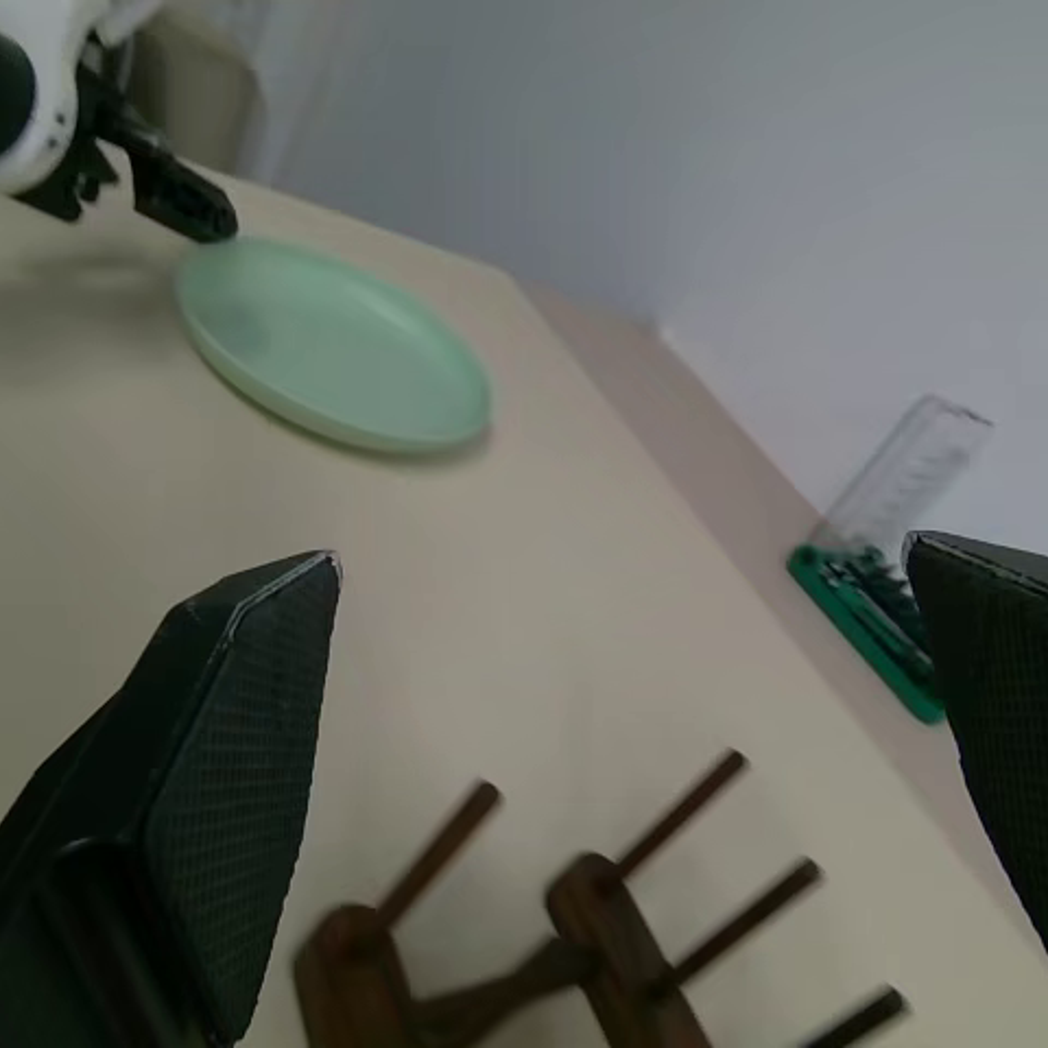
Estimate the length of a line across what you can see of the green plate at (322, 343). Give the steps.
Real size ≈ 19.3 cm
Edge pixels: (179, 272), (486, 426)
Size in the image = √((486 - 179)² + (426 - 272)²) = 343 px
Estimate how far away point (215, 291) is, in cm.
49.0
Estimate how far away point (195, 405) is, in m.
0.418
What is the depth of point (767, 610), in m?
0.573
